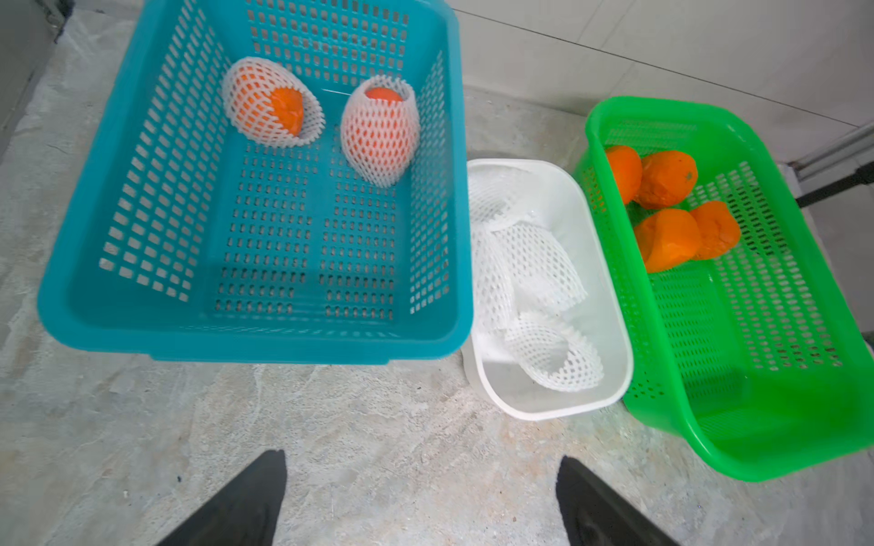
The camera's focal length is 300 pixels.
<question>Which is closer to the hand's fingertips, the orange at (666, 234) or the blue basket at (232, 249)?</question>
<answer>the blue basket</answer>
